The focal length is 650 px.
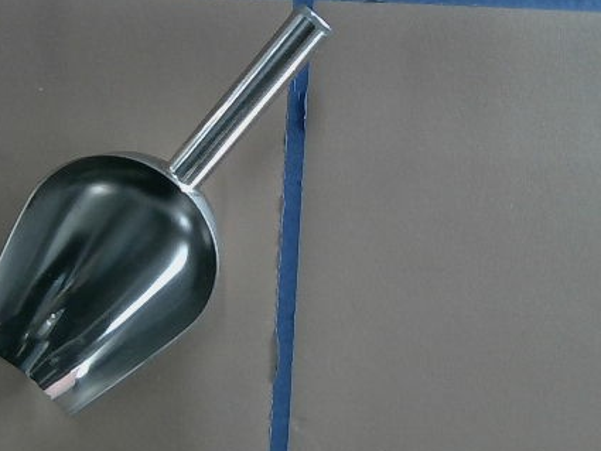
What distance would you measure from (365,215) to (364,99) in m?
0.06

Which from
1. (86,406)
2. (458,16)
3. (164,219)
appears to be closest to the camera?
(164,219)

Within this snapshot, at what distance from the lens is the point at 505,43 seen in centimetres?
33.4

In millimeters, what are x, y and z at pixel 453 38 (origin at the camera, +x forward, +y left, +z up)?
(333, -77, 95)

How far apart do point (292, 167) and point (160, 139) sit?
7.0 cm

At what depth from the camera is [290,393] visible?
35.9 cm

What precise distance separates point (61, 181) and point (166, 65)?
0.08 metres

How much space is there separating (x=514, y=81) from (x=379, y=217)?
0.10m

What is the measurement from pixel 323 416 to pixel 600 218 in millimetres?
179

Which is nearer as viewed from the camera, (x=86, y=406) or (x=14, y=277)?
(x=14, y=277)

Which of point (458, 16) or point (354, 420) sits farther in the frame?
point (354, 420)

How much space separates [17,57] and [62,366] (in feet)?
0.53

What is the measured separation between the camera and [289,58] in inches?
11.03

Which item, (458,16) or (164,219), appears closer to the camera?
(164,219)

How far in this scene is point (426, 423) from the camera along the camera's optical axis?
14.30 inches

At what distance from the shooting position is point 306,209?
0.34m

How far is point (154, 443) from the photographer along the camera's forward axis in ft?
1.19

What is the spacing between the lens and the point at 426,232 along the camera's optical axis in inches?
13.68

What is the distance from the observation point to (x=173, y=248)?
0.31m

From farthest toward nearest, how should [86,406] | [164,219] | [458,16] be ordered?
1. [86,406]
2. [458,16]
3. [164,219]

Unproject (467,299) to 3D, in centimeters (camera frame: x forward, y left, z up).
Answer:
(35.3, -8.8, -3.9)

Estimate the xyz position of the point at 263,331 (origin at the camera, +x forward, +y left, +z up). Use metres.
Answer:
(0.354, 0.020, -0.057)

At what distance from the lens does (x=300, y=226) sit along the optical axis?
345mm
